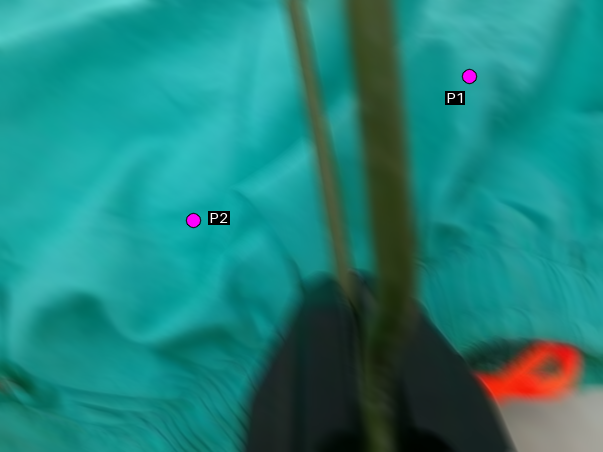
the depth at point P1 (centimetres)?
11.5 cm
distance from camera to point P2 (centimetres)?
12.7 cm
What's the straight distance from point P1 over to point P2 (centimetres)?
7.9 cm
